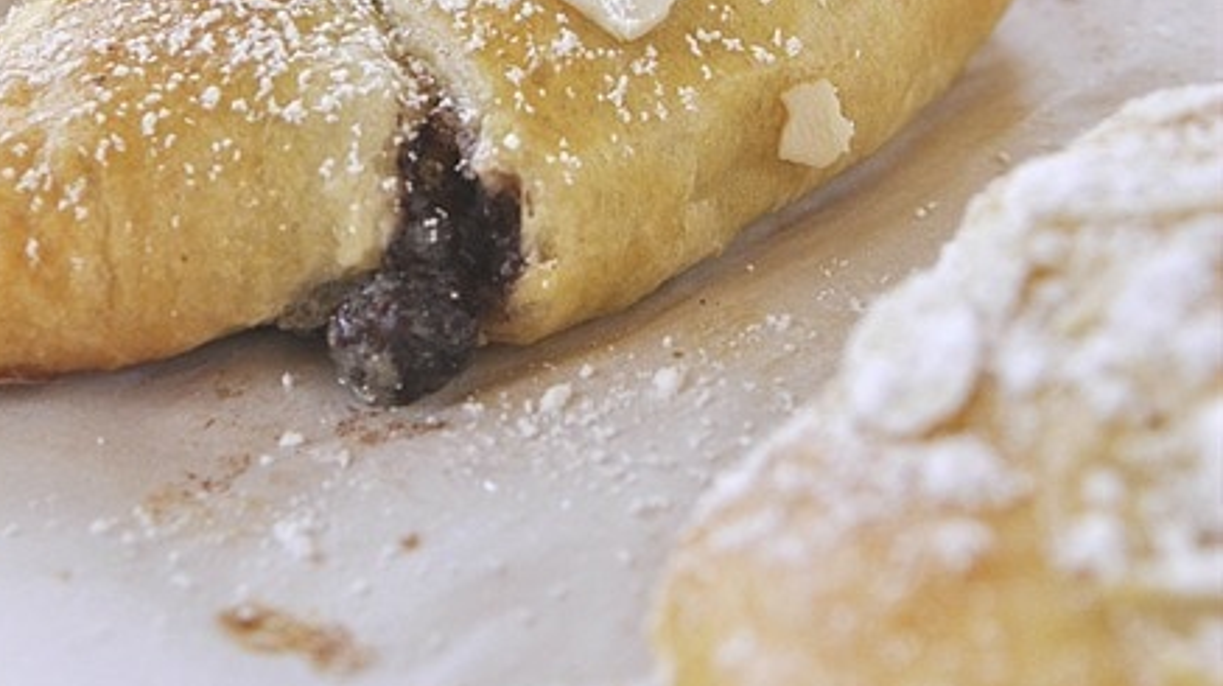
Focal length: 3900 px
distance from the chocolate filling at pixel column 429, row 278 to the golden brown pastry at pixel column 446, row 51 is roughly 1.7 cm
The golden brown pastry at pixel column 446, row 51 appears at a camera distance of 28.2 cm.
